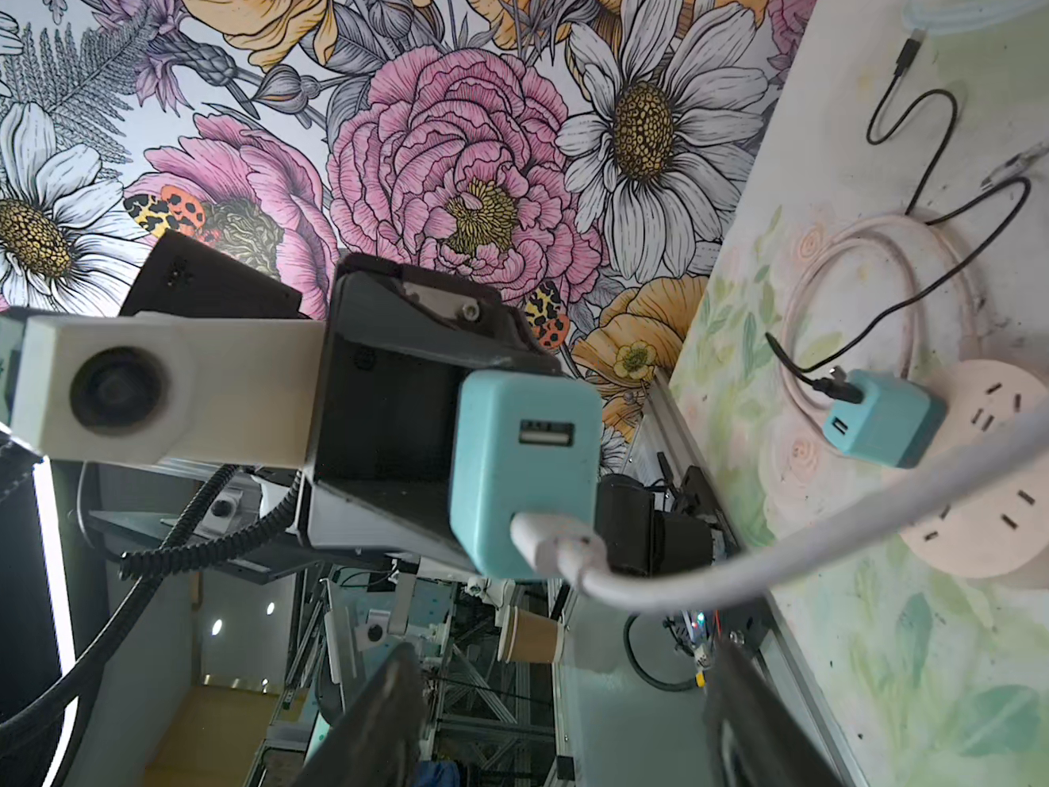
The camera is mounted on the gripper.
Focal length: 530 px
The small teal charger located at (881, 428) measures 2.1 inches across.
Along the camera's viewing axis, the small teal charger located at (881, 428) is 10.9 inches out.
